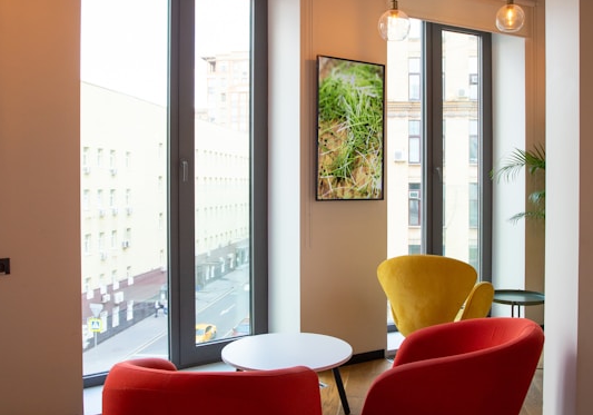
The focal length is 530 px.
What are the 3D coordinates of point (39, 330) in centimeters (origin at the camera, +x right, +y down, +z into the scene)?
(-141, 68, 289)

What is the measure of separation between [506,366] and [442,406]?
0.28 m

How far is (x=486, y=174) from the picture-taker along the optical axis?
501 cm

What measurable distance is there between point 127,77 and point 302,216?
4.99 feet

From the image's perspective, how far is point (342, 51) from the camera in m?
3.91

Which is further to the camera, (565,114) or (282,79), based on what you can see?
(282,79)

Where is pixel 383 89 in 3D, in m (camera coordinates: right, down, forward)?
(0.67, -0.91, 4.05)

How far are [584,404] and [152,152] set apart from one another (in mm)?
2916

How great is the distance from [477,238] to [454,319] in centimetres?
156

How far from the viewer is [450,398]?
1.90 meters

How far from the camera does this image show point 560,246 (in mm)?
2590

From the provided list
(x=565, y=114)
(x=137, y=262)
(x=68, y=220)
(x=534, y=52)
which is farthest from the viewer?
(x=534, y=52)

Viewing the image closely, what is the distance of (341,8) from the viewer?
12.8ft

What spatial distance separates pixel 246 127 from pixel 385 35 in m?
1.32

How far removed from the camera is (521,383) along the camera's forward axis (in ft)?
6.60

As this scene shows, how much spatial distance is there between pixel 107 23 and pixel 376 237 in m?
2.44

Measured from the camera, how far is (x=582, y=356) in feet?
7.85

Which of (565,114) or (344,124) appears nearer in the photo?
(565,114)

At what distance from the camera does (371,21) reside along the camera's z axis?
4.04 metres

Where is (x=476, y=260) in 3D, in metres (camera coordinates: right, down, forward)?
(1.72, 0.51, 5.03)

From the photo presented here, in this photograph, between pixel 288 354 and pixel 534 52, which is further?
pixel 534 52

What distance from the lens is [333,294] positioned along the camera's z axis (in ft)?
12.9

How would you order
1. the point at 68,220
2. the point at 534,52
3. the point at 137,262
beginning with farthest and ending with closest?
the point at 534,52 → the point at 137,262 → the point at 68,220
